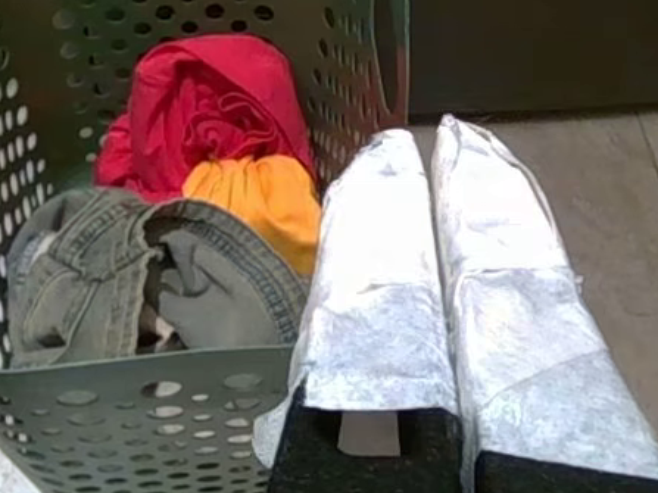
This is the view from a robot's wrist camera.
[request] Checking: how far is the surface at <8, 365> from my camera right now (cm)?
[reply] 68.3 centimetres
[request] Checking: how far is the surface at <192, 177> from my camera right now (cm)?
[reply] 76.6 centimetres
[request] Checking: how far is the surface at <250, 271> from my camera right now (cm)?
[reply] 65.6 centimetres
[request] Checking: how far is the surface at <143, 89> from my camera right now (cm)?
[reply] 75.0 centimetres
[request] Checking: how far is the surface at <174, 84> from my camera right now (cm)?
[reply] 75.3 centimetres
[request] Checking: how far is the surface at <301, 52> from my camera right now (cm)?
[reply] 78.1 centimetres
